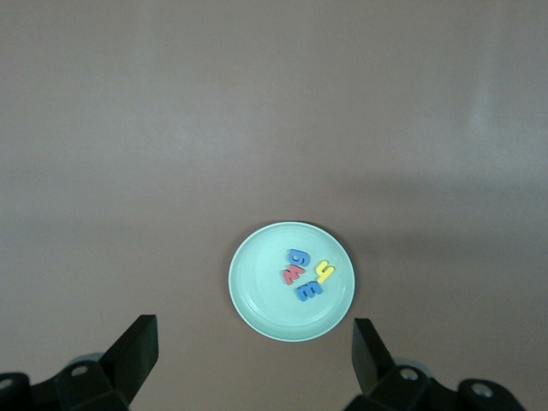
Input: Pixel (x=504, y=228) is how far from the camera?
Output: Approx. 521 millimetres
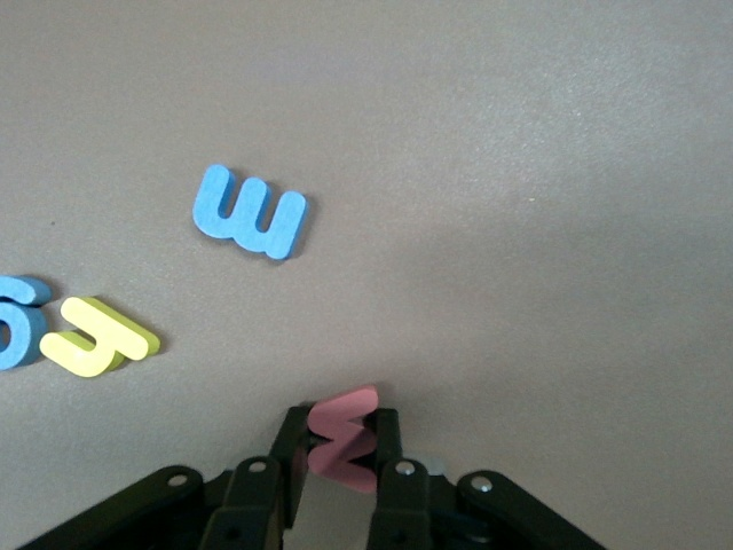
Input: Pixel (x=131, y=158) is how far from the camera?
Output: Approx. 157 millimetres
